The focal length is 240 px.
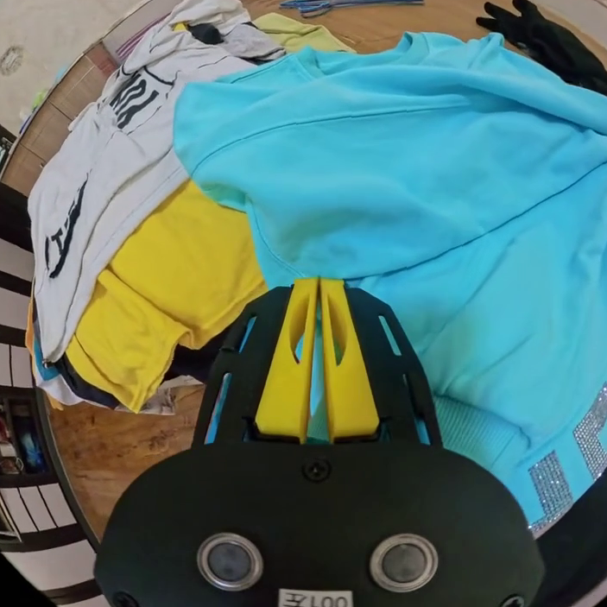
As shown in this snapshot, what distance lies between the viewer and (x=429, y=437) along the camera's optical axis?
0.193 ft

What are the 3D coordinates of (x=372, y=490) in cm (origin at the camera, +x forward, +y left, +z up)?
(4.4, -1.4, -4.3)

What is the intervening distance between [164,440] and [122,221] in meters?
1.018

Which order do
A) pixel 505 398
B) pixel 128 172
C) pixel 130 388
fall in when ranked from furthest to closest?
pixel 130 388 > pixel 128 172 > pixel 505 398

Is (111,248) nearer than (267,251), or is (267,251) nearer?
(267,251)

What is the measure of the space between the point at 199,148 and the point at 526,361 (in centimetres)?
24.3

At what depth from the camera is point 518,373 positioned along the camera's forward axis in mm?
79

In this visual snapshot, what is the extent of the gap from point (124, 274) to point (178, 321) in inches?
2.96

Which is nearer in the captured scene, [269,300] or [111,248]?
[269,300]

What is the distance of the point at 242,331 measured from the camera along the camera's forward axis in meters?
0.093

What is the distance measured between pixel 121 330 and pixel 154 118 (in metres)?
0.267

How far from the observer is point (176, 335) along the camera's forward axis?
0.192 m

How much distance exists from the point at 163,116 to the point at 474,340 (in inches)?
15.09

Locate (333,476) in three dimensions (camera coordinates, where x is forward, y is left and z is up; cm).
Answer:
(4.8, -0.6, -4.0)

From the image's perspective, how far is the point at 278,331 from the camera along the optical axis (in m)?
0.092

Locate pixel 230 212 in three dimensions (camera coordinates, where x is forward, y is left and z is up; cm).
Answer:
(19.2, 6.3, 7.5)

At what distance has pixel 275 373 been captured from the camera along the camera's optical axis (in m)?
0.078

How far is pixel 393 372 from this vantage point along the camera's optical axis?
7.6cm

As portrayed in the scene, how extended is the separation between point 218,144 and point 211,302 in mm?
127

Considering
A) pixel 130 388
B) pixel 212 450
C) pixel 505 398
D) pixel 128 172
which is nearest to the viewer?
pixel 212 450

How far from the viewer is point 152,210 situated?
0.198 m

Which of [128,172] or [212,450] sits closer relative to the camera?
[212,450]

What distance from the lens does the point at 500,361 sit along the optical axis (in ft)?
0.282
